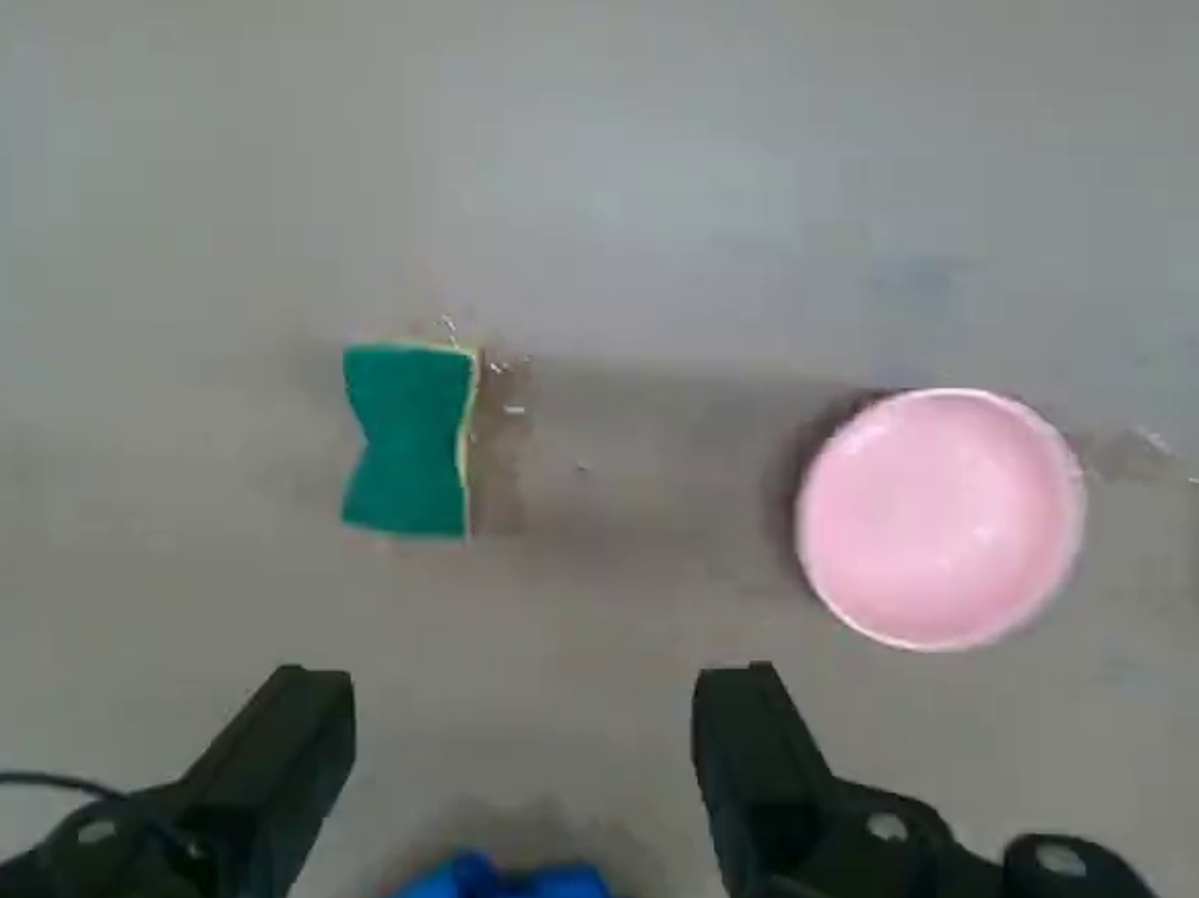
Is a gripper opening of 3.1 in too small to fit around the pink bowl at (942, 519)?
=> Yes.
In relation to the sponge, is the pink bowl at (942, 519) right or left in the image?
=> Right.
